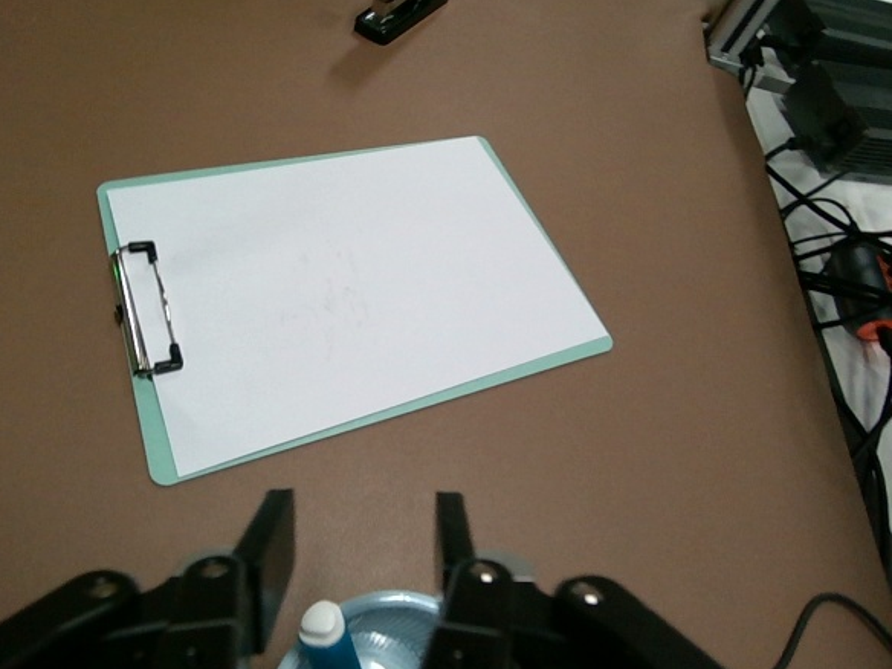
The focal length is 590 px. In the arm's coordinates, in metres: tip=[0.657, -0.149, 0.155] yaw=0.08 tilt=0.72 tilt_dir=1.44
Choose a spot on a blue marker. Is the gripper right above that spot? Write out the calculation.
Blue marker: at (327, 643)
Going straight down, the gripper lands at: (328, 602)
Offset right in the picture: about -0.007 m
Offset up in the picture: about -0.027 m
Picture right, in the arm's axes = (cos(yaw), sin(yaw)) = (cos(0.08), sin(0.08)) = (0.997, 0.080)
Picture up, in the arm's axes = (-sin(yaw), cos(yaw)) = (-0.080, 0.997)
Move = offset right * picture right + offset up * picture up = -0.007 * (0.997, 0.080) + (-0.027) * (-0.080, 0.997) = (-0.005, -0.027) m
Goal = tip + move = (0.657, -0.149) + (-0.005, -0.027) = (0.652, -0.176) m
Length of the move = sqrt((-0.005)^2 + (-0.027)^2) = 0.027 m
Lined up (within 0.02 m)? 0.027 >= 0.02, so no
